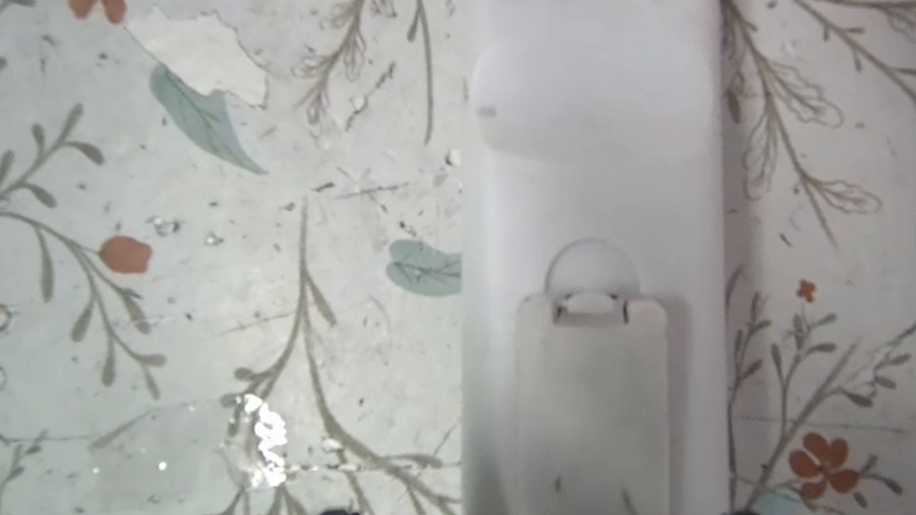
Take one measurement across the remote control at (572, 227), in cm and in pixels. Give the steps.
True span ≈ 4.6 cm
Edge pixels: (466, 227), (724, 227)
Apparent span = 724 - 466 = 258 px
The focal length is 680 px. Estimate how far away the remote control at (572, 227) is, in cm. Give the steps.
Distance from the camera = focal length · true span / apparent span = 680 · 4.6 / 258 = 12.1 cm
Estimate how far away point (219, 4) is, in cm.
14.6
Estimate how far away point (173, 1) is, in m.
0.15
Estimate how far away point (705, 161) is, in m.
0.12
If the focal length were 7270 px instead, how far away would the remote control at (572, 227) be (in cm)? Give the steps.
Distance from the camera = focal length · true span / apparent span = 7270 · 4.6 / 258 = 129.6 cm
